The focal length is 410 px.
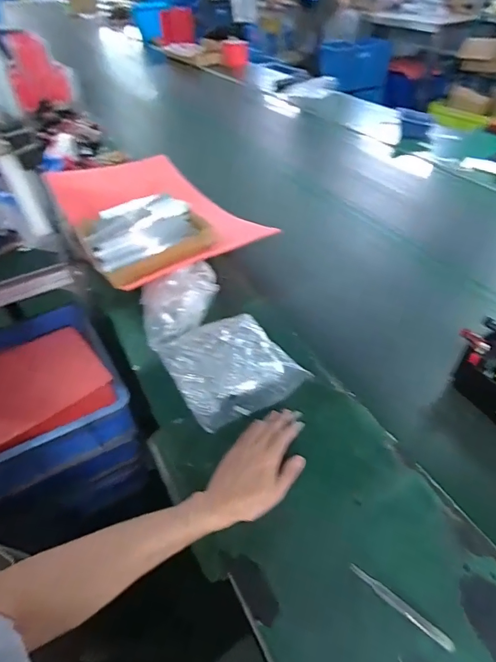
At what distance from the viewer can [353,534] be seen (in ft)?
1.609

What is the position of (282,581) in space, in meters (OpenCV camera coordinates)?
(0.040, 0.293, 0.463)

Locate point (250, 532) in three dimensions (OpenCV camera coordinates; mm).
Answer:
(4, 253, 500)

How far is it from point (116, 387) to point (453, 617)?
27.91 inches

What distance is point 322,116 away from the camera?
2050mm

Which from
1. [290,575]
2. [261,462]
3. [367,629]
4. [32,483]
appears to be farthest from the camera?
[32,483]

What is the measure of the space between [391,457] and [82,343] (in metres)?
0.756

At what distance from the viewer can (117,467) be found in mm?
916

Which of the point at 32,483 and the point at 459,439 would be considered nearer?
the point at 459,439

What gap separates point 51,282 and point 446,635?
3.358 ft

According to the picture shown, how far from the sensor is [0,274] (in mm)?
1066

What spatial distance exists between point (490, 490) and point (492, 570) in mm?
163

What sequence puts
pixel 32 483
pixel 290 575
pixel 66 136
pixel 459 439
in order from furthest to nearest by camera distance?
pixel 66 136, pixel 32 483, pixel 459 439, pixel 290 575

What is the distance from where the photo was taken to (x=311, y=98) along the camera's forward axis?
202.1cm

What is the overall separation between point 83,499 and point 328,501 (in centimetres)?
60.8

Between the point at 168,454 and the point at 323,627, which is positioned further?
the point at 168,454

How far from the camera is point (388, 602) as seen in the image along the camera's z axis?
1.396 ft

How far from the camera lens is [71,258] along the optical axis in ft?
3.331

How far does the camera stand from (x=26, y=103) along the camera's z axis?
209.9 centimetres

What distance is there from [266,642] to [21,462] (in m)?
0.571

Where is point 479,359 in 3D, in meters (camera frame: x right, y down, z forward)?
(0.360, 0.046, 0.620)

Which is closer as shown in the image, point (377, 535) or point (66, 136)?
point (377, 535)

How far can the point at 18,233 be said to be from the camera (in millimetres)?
1089
